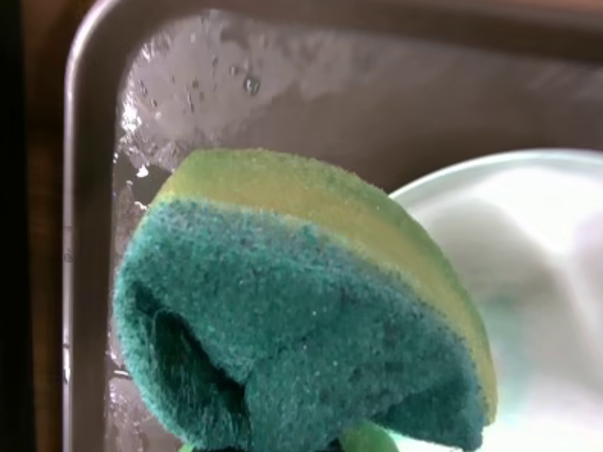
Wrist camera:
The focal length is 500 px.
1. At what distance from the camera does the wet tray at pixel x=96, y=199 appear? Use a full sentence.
The camera is separated from the wet tray at pixel x=96, y=199 by 0.190 m.
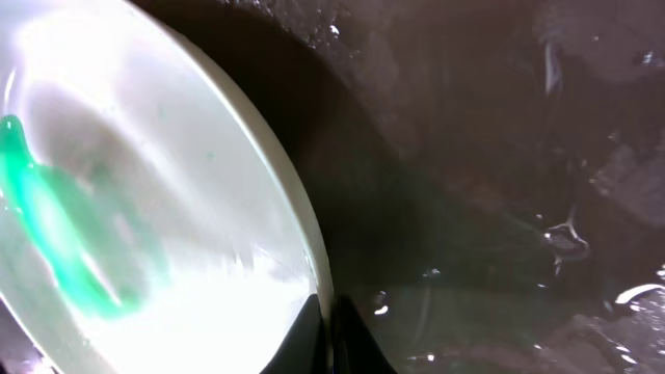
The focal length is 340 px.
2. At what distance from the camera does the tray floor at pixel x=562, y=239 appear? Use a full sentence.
The camera is separated from the tray floor at pixel x=562, y=239 by 0.080 m.
